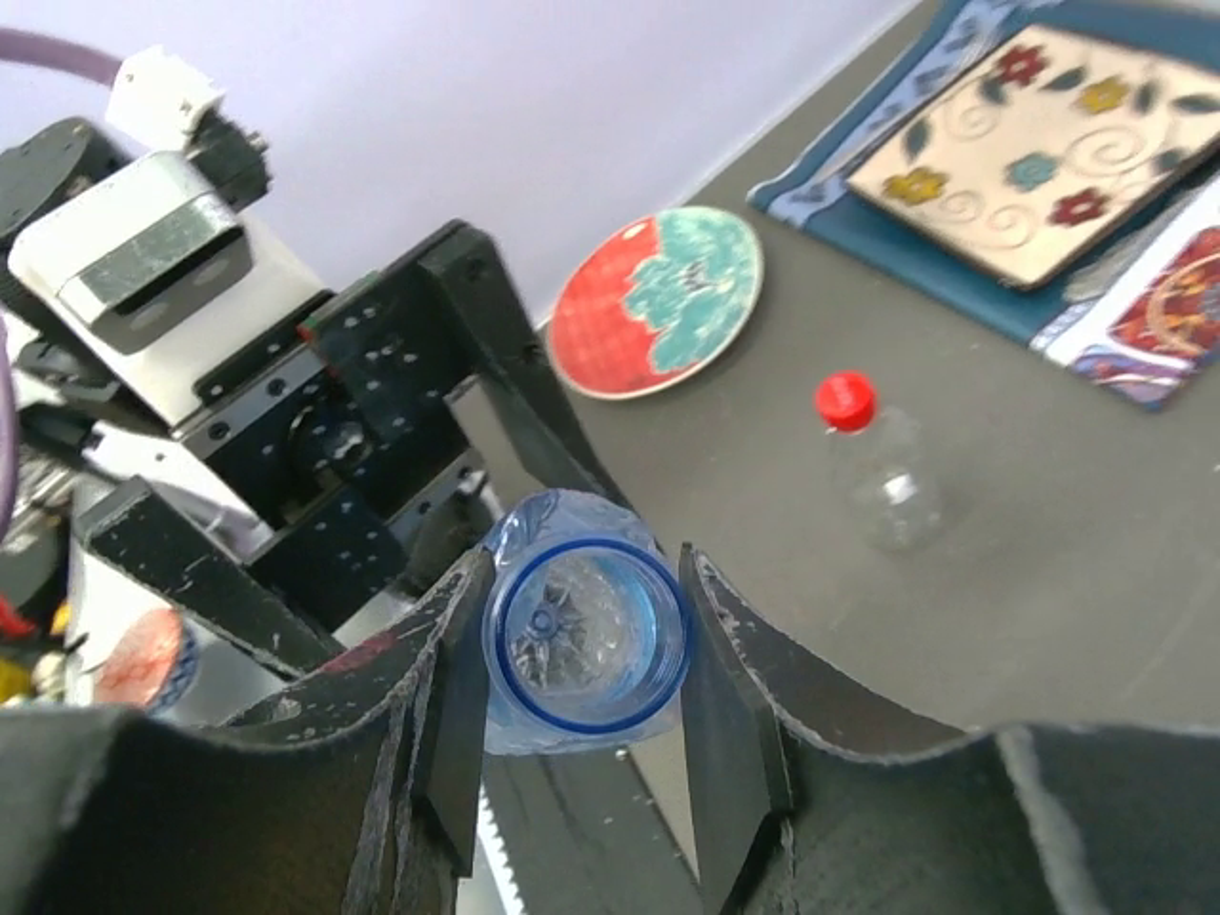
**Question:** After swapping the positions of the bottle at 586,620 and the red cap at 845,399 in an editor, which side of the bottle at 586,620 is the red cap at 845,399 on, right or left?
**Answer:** left

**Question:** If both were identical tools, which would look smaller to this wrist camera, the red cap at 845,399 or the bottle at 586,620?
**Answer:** the red cap

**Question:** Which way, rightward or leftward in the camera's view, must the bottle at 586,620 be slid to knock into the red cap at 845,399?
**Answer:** rightward

